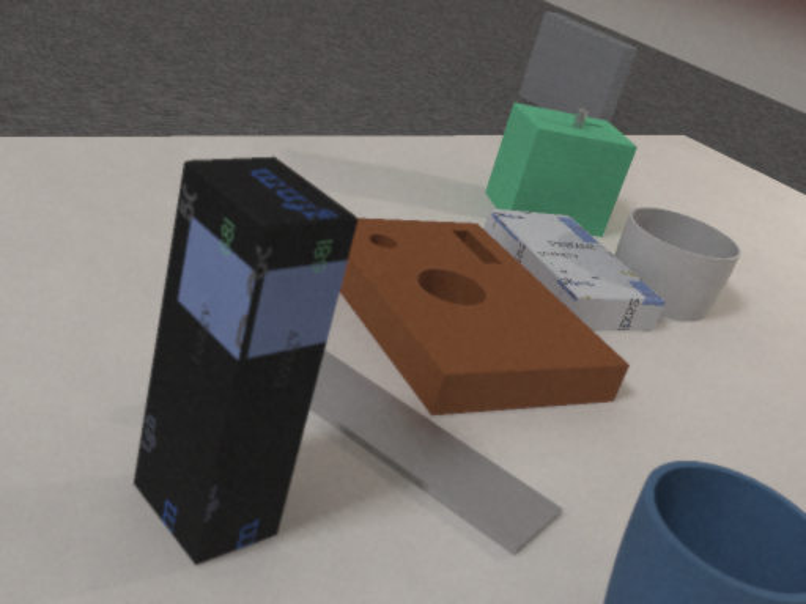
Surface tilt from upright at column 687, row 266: 1°
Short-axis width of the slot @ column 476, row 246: 1.0 cm
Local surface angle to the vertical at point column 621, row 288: 90°
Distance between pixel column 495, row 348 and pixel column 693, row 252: 20.9 cm
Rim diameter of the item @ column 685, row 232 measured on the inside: 5.9 cm
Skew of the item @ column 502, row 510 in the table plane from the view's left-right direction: 38°
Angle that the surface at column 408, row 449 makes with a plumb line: 90°
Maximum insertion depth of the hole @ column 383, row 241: 0.5 cm
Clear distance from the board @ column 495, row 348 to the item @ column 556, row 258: 1.4 cm
